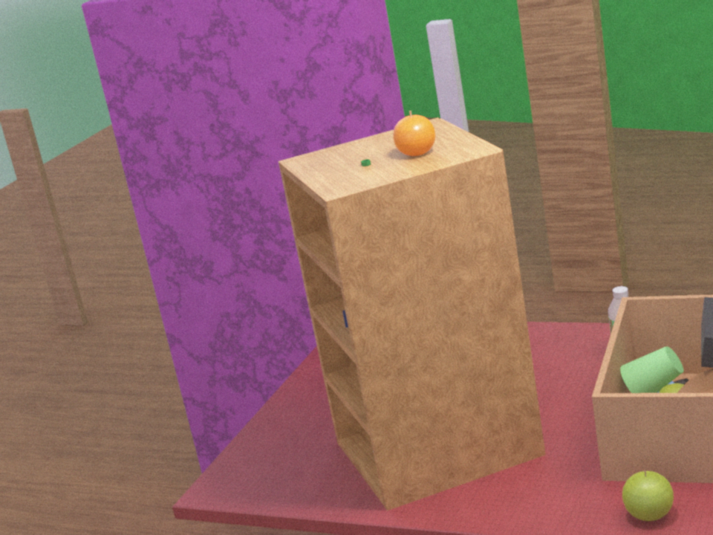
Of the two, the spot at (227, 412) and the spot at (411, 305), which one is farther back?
The spot at (227, 412).
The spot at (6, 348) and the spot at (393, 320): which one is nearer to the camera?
The spot at (393, 320).
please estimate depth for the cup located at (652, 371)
Around 2.38 m.
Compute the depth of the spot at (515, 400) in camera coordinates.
Around 2.33 m.
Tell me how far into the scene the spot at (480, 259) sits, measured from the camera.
Around 2.22 m.
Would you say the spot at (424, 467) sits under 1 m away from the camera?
No.
